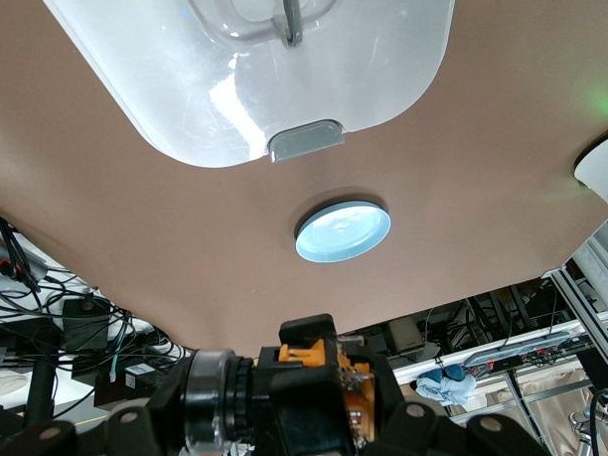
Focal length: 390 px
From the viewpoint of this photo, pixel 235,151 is 314 millimetres away.
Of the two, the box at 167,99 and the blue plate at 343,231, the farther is the blue plate.
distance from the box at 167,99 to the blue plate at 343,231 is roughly 511 millimetres
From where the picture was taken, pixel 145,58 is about 235 millimetres away.
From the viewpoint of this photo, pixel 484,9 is 429 millimetres away.
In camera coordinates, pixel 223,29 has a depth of 232 millimetres.
